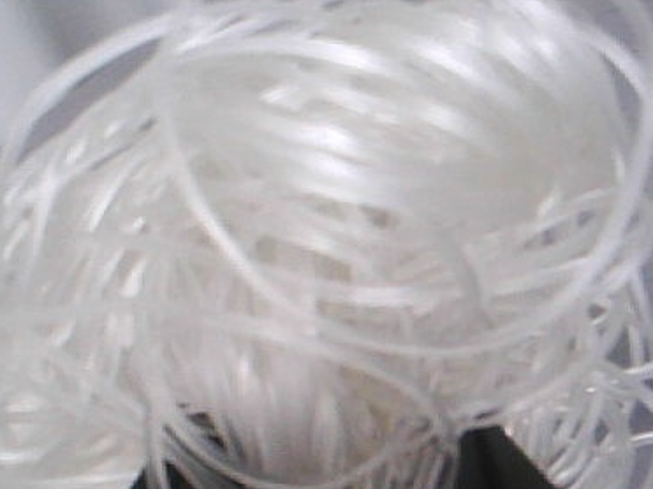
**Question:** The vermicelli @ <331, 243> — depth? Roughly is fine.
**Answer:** 11 centimetres

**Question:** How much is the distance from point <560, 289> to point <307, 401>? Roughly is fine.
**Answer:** 4 centimetres

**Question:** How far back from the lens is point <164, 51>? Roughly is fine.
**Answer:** 13 centimetres

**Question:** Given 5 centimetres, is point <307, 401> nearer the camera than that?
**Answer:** no

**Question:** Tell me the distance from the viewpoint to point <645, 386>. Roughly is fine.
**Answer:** 36 centimetres

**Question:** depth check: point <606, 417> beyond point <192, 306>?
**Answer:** yes

